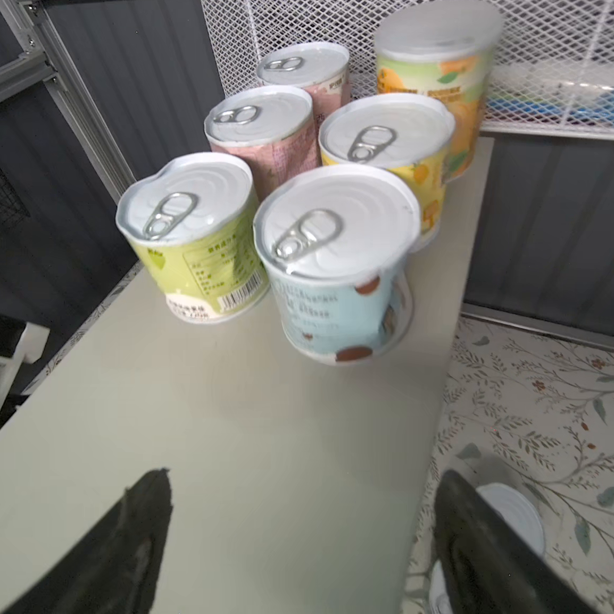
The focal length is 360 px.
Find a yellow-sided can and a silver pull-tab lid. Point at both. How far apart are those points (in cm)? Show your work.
Yellow-sided can: at (391, 131), depth: about 19.9 cm
Silver pull-tab lid: at (160, 222), depth: about 18.4 cm
Difference across the image: about 13.2 cm
Depth difference = 19.9 - 18.4 = 1.5 cm
Straight-line distance = sqrt(difference across the image^2 + depth difference^2) = sqrt(13.2^2 + 1.5^2) = 13.3 cm
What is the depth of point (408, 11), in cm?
23.6
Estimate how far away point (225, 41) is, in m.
0.35
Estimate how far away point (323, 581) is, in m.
0.13
